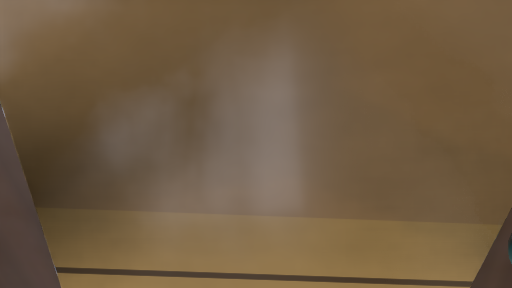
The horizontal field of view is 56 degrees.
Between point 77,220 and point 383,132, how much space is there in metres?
0.072

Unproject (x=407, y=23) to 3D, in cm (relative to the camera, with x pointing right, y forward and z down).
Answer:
(2.6, 8.3, -2.1)

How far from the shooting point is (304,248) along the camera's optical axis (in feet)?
0.392

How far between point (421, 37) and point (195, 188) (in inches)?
2.19

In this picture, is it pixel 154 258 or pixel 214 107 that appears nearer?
pixel 214 107

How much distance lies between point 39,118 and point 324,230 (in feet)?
0.220

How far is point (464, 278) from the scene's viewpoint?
0.415 feet

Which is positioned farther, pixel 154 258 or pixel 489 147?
pixel 154 258

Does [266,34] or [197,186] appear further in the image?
[197,186]

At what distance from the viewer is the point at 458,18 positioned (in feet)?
0.271

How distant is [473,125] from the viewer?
96mm

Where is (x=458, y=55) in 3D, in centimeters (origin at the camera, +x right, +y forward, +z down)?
(3.6, 8.7, -1.6)

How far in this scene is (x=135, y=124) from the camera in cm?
9.7

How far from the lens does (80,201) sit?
11.0 cm

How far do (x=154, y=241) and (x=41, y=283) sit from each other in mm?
139

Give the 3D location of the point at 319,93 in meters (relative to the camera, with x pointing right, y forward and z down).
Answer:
(0.012, 0.092, -0.010)

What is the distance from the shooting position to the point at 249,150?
0.101m

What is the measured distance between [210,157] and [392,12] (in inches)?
1.79

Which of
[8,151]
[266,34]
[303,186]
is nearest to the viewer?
[266,34]

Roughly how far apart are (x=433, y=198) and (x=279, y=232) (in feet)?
0.118

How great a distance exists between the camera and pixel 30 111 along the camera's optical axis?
95mm

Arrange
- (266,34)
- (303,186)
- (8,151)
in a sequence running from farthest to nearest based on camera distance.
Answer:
(8,151) → (303,186) → (266,34)

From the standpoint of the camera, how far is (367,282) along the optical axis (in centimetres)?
12.8
